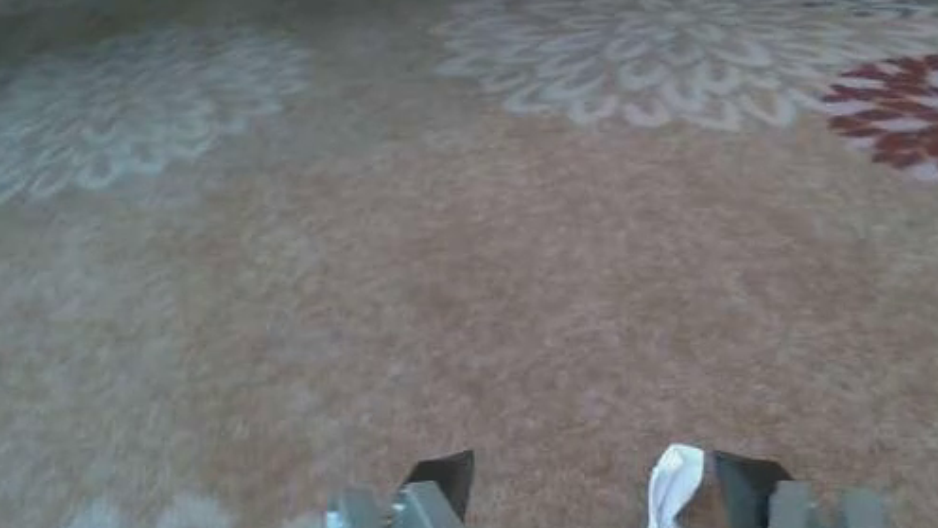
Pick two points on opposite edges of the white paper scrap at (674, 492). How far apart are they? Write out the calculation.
Actual span ≈ 1.8 cm
Edges: (649, 486), (693, 497)
Apparent span = √((693 - 649)² + (497 - 486)²) = 45 px
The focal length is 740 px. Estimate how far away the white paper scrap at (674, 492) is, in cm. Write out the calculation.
Depth = focal length · actual span / apparent span = 740 · 1.8 / 45 = 29.6 cm
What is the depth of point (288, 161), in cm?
54.3
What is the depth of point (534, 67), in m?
0.654
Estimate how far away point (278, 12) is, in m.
0.798
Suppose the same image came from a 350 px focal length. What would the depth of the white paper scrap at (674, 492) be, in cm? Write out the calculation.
Depth = focal length · actual span / apparent span = 350 · 1.8 / 45 = 14.0 cm
